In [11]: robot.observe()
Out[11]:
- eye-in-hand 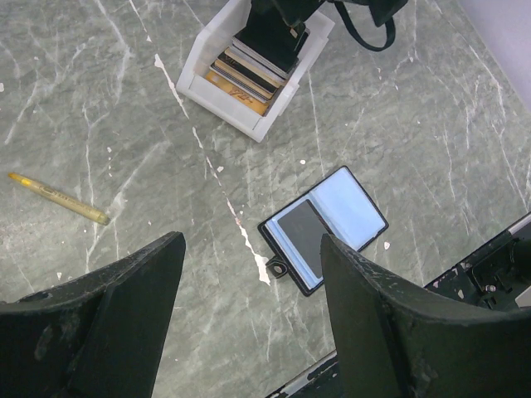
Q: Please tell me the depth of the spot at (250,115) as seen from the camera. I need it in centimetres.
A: The camera is separated from the spot at (250,115) by 38.6 cm.
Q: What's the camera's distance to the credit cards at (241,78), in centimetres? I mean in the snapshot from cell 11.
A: The credit cards at (241,78) are at a depth of 42.3 cm.
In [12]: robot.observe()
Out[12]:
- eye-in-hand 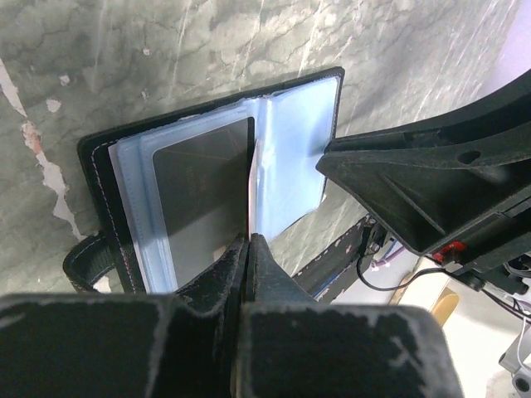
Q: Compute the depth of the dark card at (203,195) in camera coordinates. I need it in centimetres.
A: The distance from the camera to the dark card at (203,195) is 15.5 cm.
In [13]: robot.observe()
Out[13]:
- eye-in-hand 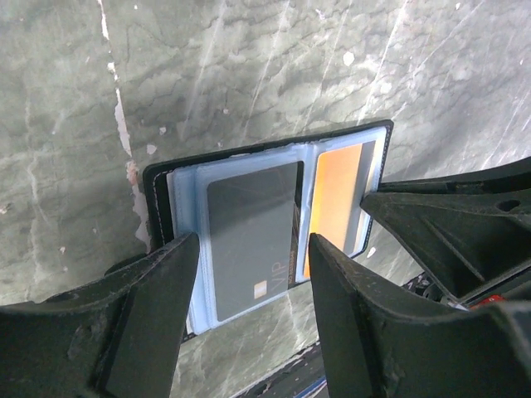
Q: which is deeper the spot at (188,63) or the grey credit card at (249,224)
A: Out of the spot at (188,63) and the grey credit card at (249,224), the one further from the camera is the grey credit card at (249,224).
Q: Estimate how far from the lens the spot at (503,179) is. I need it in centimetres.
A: From the viewpoint of this photo, the spot at (503,179) is 17.3 cm away.
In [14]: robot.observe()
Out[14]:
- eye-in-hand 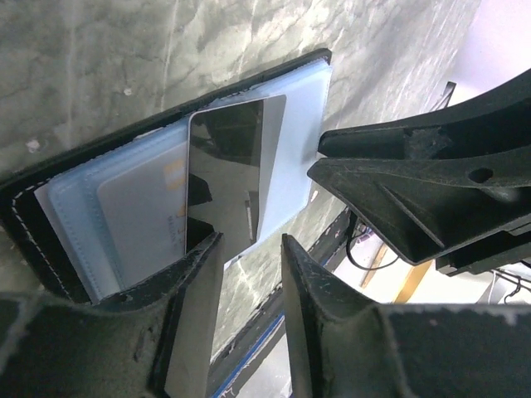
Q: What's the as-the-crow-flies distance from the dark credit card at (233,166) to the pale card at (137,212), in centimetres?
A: The direct distance between the dark credit card at (233,166) and the pale card at (137,212) works out to 4.5 cm.
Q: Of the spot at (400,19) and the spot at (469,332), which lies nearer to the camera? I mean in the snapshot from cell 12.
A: Comparing the spot at (400,19) and the spot at (469,332), the smaller distance from the camera belongs to the spot at (400,19).
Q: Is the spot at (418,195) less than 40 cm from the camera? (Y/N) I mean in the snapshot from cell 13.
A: Y
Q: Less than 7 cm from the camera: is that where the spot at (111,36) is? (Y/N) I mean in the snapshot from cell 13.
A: N
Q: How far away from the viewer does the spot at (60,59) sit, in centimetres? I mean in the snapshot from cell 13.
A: The spot at (60,59) sits 10.2 cm from the camera.
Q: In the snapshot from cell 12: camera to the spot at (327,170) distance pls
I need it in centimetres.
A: From where the picture was taken, the spot at (327,170) is about 19.5 cm away.
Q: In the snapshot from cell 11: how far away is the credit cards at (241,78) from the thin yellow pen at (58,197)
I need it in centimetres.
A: Measured in 3D, the distance from the thin yellow pen at (58,197) to the credit cards at (241,78) is 25.7 cm.
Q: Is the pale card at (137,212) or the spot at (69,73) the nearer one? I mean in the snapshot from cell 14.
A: Between the pale card at (137,212) and the spot at (69,73), the one closer to the camera is the spot at (69,73).
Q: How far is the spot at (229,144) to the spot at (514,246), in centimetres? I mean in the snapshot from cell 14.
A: The distance of the spot at (229,144) from the spot at (514,246) is about 14.0 cm.
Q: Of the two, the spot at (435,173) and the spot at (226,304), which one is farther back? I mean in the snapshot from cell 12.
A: Depth comparison of the spot at (435,173) and the spot at (226,304): the farther is the spot at (435,173).
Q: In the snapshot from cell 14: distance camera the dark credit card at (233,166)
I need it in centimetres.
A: Relative to the camera, the dark credit card at (233,166) sits at a depth of 13.7 cm.
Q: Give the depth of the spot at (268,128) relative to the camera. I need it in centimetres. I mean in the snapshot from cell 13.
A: The photo places the spot at (268,128) at a depth of 15.9 cm.
